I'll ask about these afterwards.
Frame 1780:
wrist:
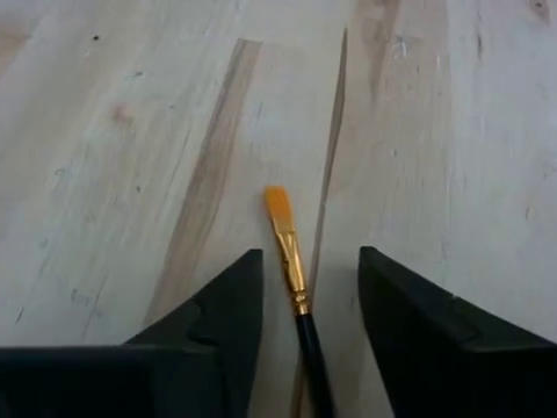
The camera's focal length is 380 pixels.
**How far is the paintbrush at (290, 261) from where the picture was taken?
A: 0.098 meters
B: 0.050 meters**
A

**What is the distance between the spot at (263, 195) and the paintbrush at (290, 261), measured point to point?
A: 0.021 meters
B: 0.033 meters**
A

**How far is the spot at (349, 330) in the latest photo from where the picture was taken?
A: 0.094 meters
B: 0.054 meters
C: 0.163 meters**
A

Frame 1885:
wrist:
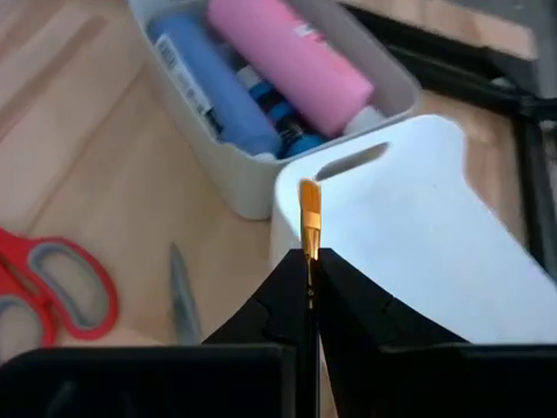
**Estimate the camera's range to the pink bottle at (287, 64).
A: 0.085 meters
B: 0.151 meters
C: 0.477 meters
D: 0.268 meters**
D

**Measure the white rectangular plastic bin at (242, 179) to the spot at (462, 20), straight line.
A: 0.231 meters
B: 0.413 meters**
B

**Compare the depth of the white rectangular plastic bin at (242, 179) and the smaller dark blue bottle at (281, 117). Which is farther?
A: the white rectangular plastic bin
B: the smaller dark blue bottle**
B

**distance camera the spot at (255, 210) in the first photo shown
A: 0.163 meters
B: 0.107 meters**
B

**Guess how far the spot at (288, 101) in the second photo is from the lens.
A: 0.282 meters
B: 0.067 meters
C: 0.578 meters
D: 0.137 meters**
A

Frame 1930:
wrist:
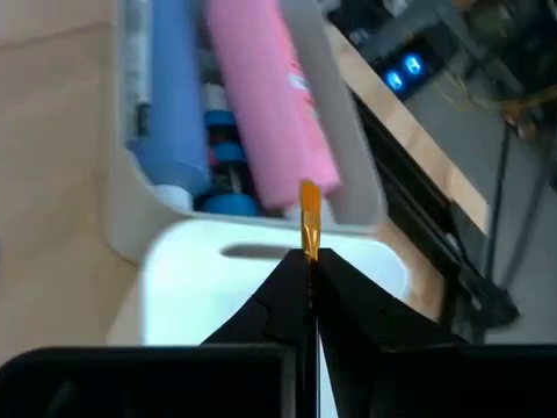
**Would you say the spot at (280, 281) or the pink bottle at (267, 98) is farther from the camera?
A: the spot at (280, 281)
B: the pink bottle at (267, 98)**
B

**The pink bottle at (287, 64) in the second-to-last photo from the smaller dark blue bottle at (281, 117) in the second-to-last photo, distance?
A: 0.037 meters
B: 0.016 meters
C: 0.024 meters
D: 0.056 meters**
A

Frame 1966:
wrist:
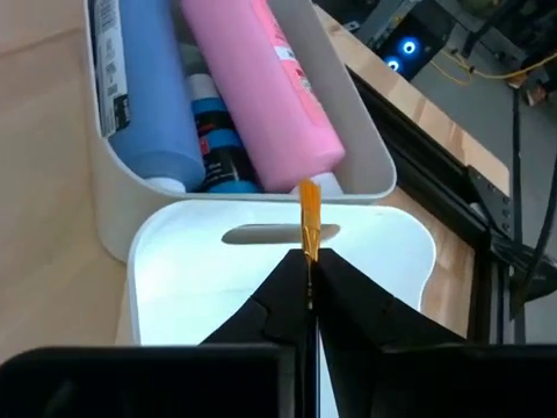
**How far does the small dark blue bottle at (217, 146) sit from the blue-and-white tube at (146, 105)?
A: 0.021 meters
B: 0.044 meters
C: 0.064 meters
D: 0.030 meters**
B

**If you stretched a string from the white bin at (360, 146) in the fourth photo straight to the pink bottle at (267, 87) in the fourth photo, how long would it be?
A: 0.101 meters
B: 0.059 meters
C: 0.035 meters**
B

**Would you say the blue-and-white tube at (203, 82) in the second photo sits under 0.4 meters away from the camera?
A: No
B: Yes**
B

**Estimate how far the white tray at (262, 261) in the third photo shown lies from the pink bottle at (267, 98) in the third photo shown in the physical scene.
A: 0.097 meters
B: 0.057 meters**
A

